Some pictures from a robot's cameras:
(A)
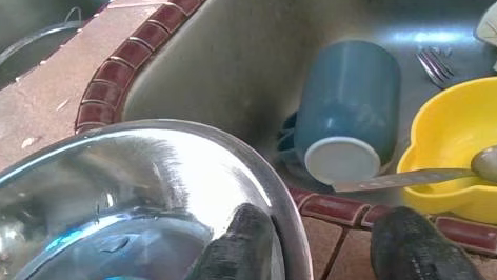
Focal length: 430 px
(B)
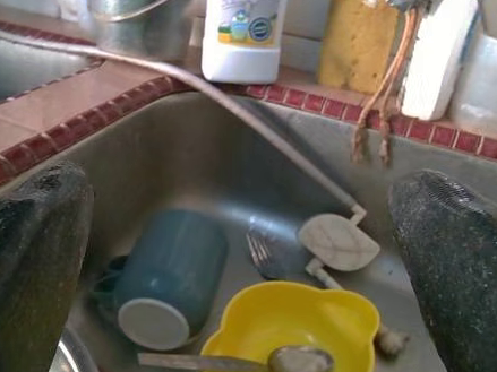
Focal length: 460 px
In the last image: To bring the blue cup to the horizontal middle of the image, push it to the right.
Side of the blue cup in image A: right.
